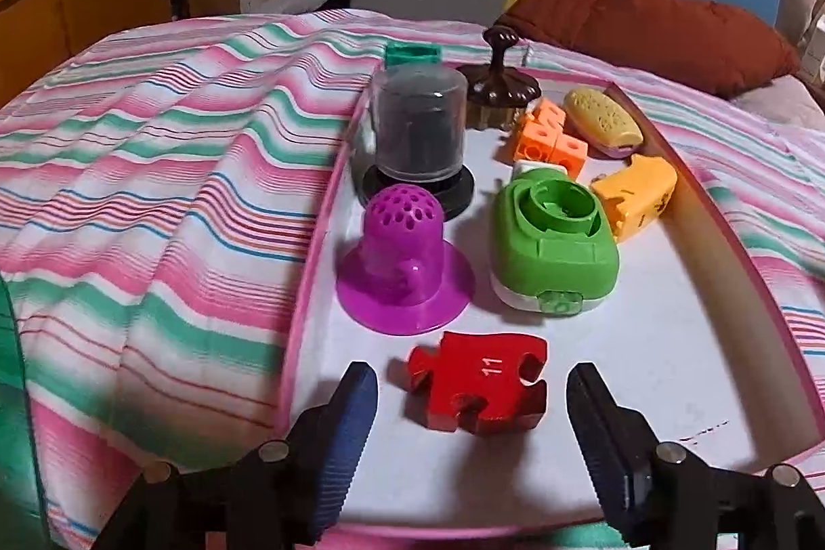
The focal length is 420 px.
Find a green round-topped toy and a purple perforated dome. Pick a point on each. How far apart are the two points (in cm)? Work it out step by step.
Green round-topped toy: pixel (552, 246), depth ~ 14.7 cm
Purple perforated dome: pixel (406, 260), depth ~ 14.6 cm
Difference in the image plane ~ 5.2 cm
Depth difference = 14.7 - 14.6 = 0.1 cm
Distance = sqrt(difference in the image plane**2 + depth difference**2) = sqrt(5.2**2 + 0.1**2) = 5.2 cm
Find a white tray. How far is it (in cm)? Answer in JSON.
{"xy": [670, 348], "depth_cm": 16.3}
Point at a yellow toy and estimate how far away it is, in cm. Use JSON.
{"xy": [637, 196], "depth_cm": 19.7}
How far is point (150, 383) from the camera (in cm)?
11.6
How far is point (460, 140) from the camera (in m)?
0.189
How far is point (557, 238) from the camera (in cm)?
14.9
